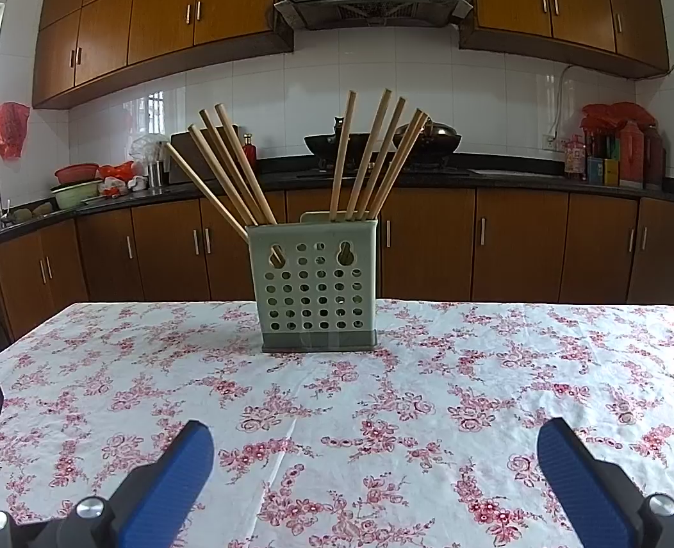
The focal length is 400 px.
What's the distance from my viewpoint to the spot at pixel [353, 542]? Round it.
19 cm
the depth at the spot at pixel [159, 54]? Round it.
160 cm
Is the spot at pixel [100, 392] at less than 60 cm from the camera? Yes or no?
yes
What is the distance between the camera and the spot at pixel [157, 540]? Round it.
7 cm
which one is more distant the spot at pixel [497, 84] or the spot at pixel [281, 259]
the spot at pixel [497, 84]
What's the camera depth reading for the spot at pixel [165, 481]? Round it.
8 cm
